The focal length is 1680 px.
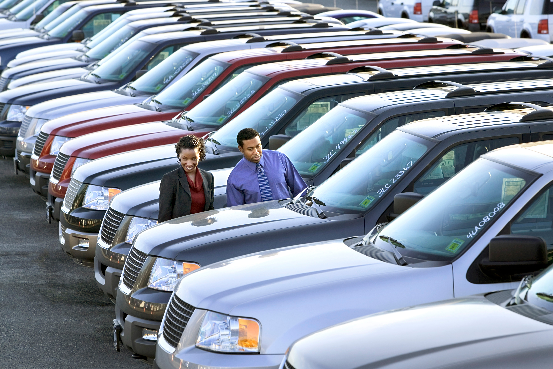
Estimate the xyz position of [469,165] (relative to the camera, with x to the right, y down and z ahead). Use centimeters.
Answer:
(115, -12, 998)

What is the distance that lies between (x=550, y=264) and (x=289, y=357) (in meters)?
1.60

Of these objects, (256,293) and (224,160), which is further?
(224,160)

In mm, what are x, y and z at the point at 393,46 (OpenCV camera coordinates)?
(1541, -1814, 22031)

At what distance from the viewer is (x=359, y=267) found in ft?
29.0

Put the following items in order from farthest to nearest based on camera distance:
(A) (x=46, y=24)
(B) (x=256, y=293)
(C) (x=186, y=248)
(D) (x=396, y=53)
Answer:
(A) (x=46, y=24), (D) (x=396, y=53), (C) (x=186, y=248), (B) (x=256, y=293)

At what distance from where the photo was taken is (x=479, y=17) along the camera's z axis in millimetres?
50000

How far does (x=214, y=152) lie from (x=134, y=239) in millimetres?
4506

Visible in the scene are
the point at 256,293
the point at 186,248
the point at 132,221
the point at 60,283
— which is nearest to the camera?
the point at 256,293

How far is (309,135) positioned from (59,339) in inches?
111

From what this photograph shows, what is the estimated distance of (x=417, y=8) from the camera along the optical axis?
55906 mm

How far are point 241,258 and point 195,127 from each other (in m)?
8.89

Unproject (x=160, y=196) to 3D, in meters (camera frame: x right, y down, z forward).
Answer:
(-0.92, 0.10, 13.30)

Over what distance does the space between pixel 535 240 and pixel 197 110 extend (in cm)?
1183

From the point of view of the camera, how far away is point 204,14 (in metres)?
35.4

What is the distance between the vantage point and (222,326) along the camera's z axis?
8508mm

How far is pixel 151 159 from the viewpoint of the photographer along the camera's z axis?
16.8m

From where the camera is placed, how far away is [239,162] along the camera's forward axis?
548 inches

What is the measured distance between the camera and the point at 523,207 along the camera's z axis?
857 centimetres

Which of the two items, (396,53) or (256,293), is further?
(396,53)

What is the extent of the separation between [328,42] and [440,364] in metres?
17.1

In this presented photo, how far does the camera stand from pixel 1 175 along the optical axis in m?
27.6

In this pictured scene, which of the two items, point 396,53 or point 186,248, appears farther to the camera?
point 396,53
